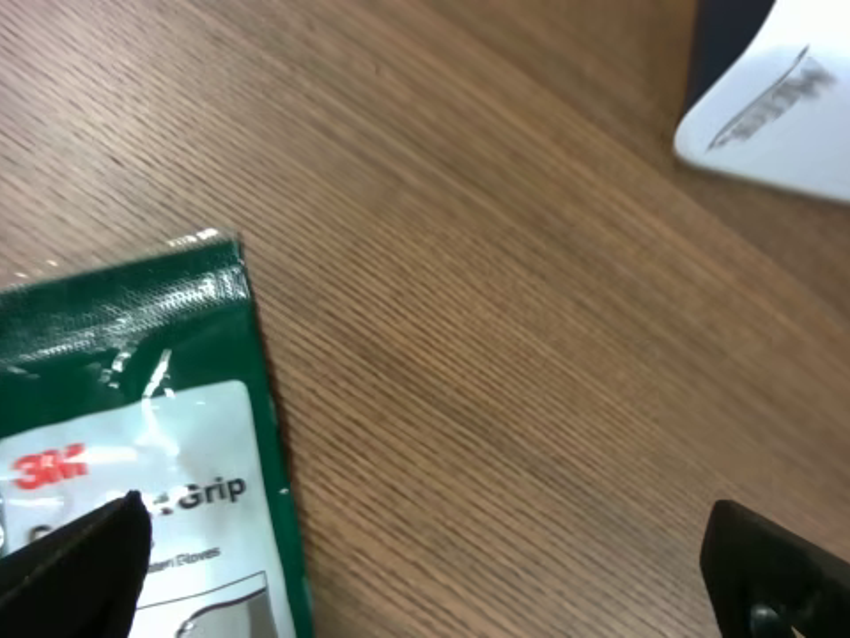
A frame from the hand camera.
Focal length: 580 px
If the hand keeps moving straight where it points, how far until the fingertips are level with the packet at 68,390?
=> 1.9 in or so.
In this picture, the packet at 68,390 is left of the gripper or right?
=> I'm going with left.
